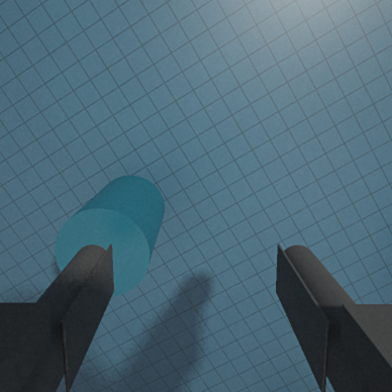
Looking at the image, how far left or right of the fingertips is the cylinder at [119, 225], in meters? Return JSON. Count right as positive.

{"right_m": -0.029}

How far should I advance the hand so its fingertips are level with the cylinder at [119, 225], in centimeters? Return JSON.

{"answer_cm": 1.7}

